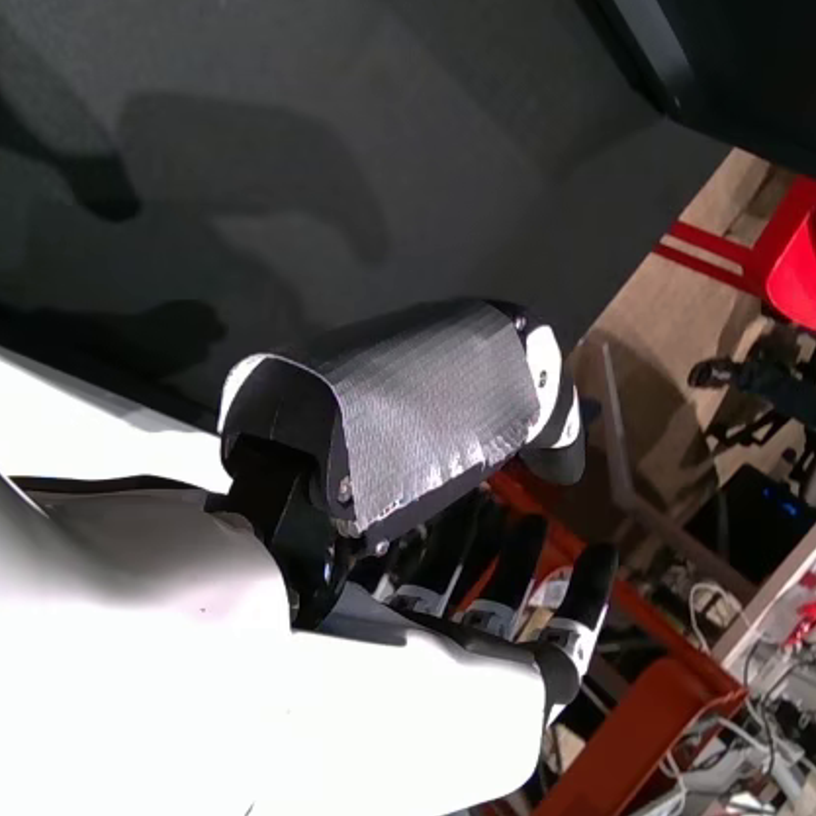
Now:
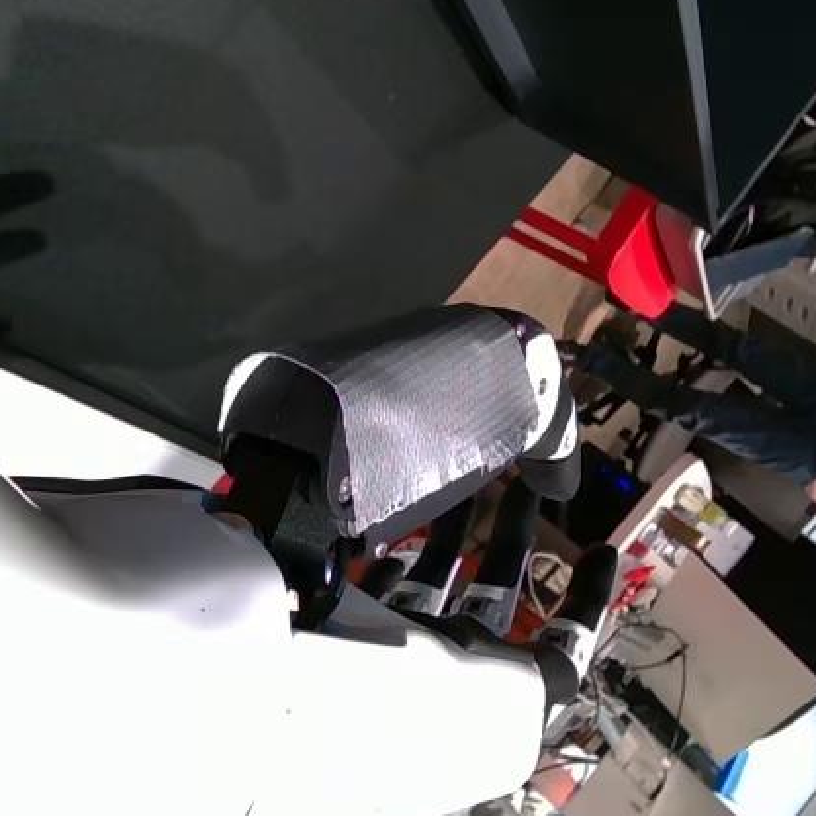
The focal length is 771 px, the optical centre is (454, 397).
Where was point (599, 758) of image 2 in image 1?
[775, 809]
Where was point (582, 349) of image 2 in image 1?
[738, 366]
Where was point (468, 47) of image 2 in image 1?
[613, 43]
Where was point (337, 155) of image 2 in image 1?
[476, 169]
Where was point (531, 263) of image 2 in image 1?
[680, 278]
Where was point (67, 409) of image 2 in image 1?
[211, 446]
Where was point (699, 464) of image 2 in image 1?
out of view
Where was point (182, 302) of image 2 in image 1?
[322, 332]
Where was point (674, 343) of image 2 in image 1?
out of view
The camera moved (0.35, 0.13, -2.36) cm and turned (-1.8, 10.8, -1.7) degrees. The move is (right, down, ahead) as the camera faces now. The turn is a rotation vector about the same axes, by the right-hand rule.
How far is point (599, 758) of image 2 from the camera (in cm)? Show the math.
Same point in image 1: (775, 809)
Lens distortion: small
Without the rotation = (775, 809) rotated by (1.8, -10.8, 1.7) degrees = (601, 763)
Disparity in y = 763 − 758 = 5 px, too small to triangulate
Depth by eye ≈ 147.8 cm
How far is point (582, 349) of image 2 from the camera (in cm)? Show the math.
Same point in image 1: (738, 366)
Lens distortion: small
Without the rotation = (738, 366) rotated by (1.8, -10.8, 1.7) degrees = (583, 350)
Disparity in x = 583 − 582 = 1 px, too small to triangulate
Depth by eye ≈ 246.8 cm
